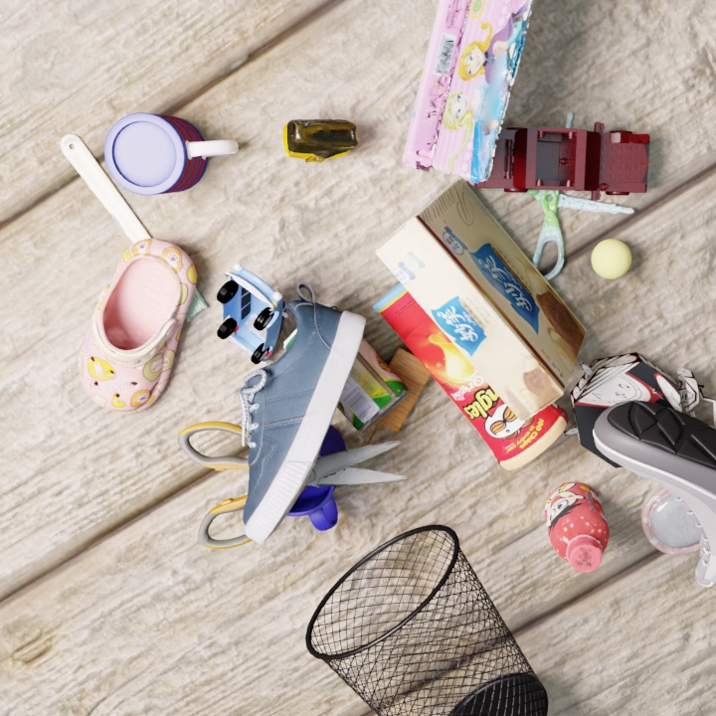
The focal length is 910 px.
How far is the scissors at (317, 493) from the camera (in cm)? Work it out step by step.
Edges: (204, 516), (404, 478)
Actual size across the view ≈ 20.0 cm
Apparent size = √((404 − 204)² + (516 − 478)²) = 204 px
Distance from the camera = focal length × actual size / apparent size = 910 × 20.0 / 204 = 89.2 cm
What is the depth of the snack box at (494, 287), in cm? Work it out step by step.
Edges: (418, 214), (567, 389)
Actual size across the view ≈ 21.8 cm
Apparent size = √((567 − 418)² + (389 − 214)²) = 230 px
Distance from the camera = focal length × actual size / apparent size = 910 × 21.8 / 230 = 86.3 cm
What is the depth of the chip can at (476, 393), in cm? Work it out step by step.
Edges: (398, 283), (539, 455)
Actual size across the view ≈ 22.3 cm
Apparent size = √((539 − 398)² + (455 − 283)²) = 222 px
Distance from the camera = focal length × actual size / apparent size = 910 × 22.3 / 222 = 91.4 cm
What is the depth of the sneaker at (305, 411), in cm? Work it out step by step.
Edges: (336, 309), (246, 536)
Actual size across the view ≈ 22.4 cm
Apparent size = √((336 − 246)² + (536 − 309)²) = 244 px
Distance from the camera = focal length × actual size / apparent size = 910 × 22.4 / 244 = 83.5 cm
